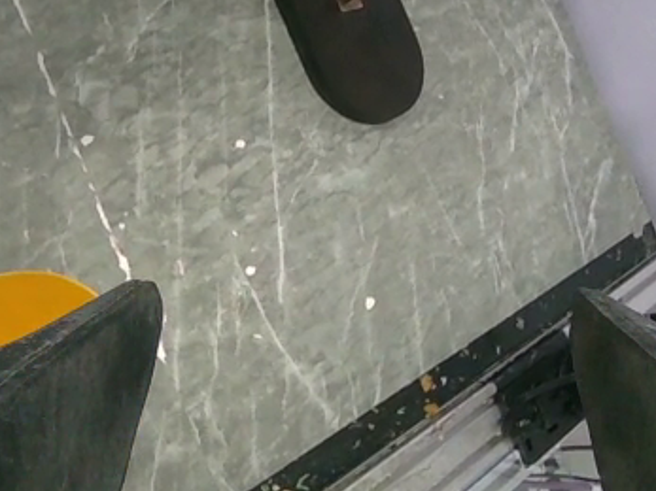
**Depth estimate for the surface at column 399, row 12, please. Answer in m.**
0.643 m

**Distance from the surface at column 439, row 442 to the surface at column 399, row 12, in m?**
0.369 m

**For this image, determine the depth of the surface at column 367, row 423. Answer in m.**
0.576 m

